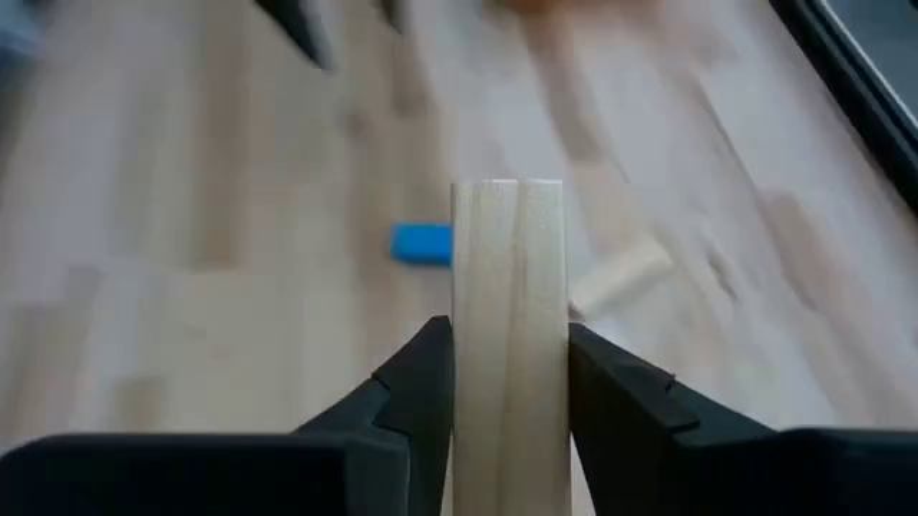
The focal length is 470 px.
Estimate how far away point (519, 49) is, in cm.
41.3
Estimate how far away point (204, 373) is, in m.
0.314
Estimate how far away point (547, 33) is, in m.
0.418
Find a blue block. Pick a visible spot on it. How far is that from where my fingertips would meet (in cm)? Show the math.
Where the fingertips would meet: pixel (509, 341), depth: about 10.9 cm
Blue block: pixel (422, 241), depth: about 32.6 cm
Forward = object depth - fingertip depth = 32.6 - 10.9 = 21.7 cm
Right of the fingertips: about -4.0 cm
Down from the fingertips: about -3.3 cm
Total distance = sqrt(forward^2 + right^2 + down^2) = sqrt(21.7^2 + (-4.0)^2 + (-3.3)^2) = 22.3 cm
